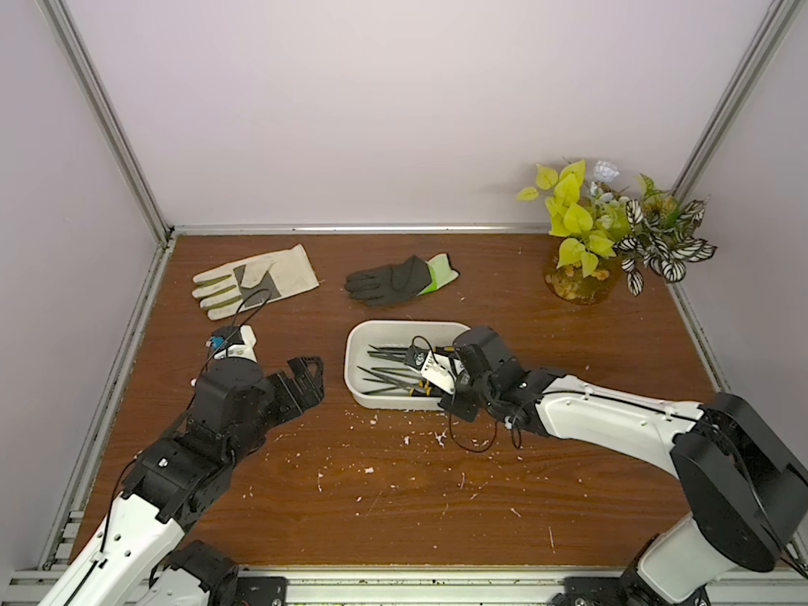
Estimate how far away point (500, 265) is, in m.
1.170
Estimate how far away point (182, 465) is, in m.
0.528
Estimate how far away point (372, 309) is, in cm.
109.8
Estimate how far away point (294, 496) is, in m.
0.853
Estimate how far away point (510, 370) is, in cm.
71.0
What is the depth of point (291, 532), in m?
0.826
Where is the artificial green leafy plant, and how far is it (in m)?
(586, 231), 0.946 m
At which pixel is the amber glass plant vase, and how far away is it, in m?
(568, 282), 1.097 m
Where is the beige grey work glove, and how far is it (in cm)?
(247, 283), 113.7 cm
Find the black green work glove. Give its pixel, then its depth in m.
(401, 281), 1.127 m
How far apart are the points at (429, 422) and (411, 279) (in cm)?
32.8
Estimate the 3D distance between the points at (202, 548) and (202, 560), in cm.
2.2
